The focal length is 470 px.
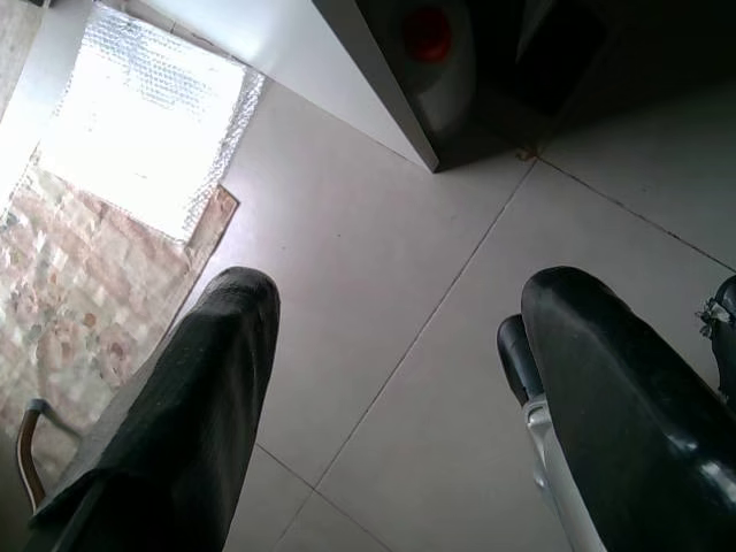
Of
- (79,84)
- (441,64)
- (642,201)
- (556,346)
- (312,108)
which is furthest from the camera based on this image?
(79,84)

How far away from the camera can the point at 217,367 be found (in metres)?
0.064

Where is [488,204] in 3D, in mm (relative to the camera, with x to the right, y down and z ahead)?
(156, -95, 629)

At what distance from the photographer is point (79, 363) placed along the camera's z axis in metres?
0.812

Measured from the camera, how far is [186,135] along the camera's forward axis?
2.364 feet

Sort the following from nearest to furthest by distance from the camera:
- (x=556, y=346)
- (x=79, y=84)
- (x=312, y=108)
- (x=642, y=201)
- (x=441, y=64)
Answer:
1. (x=556, y=346)
2. (x=441, y=64)
3. (x=642, y=201)
4. (x=312, y=108)
5. (x=79, y=84)

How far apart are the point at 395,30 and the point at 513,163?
12.07 inches

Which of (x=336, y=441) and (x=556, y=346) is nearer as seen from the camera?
(x=556, y=346)

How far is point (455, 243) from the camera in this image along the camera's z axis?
64.4 cm

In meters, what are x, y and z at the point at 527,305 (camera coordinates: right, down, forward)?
(0.034, 0.007, 0.102)

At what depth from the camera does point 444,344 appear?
657 mm

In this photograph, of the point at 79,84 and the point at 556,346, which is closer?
the point at 556,346

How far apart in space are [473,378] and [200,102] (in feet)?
1.878

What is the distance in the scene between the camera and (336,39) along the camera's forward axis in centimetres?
21.9

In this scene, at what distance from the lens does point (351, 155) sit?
2.182 ft

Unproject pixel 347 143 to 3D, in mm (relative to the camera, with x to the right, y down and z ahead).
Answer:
(-34, -187, 665)

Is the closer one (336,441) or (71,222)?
(336,441)

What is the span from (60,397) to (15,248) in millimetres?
276

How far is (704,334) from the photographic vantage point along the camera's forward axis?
1.867ft

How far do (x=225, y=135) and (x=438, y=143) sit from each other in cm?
32.7

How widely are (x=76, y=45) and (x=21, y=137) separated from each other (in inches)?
7.55

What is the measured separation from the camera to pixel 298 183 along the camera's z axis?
687 mm

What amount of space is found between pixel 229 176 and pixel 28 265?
16.90 inches
